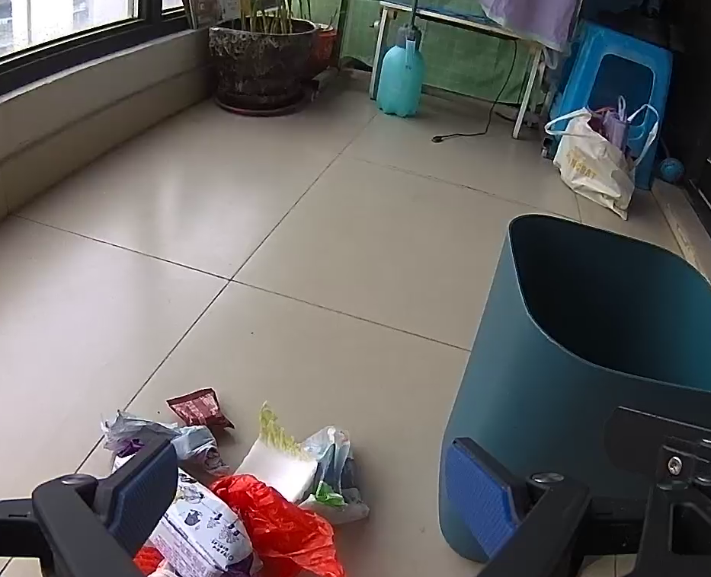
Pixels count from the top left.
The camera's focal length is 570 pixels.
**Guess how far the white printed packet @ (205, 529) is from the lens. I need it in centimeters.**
Roughly 40 cm

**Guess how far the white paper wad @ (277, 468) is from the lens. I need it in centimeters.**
Roughly 54 cm

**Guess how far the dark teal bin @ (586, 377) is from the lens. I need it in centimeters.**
Roughly 34 cm

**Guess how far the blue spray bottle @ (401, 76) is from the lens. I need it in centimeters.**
Roughly 146 cm

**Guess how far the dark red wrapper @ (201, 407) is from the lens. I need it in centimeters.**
Roughly 59 cm

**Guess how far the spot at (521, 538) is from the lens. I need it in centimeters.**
Roughly 8 cm

